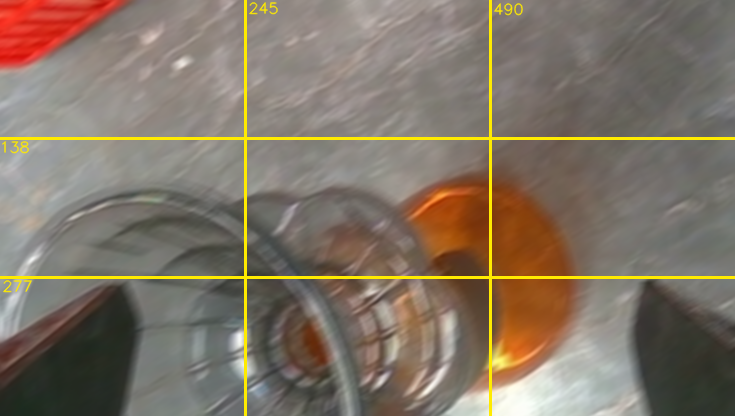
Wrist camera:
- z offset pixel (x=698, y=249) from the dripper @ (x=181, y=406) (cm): 8.9
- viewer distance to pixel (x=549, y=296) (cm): 36.3
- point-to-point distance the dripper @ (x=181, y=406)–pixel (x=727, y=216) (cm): 21.6
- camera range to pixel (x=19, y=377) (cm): 10.6
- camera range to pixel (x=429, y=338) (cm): 26.3
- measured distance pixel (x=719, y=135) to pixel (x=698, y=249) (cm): 4.5
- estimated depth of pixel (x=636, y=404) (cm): 36.0
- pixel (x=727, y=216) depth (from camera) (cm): 33.9
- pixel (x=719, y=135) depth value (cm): 33.8
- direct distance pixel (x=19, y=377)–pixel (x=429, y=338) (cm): 16.9
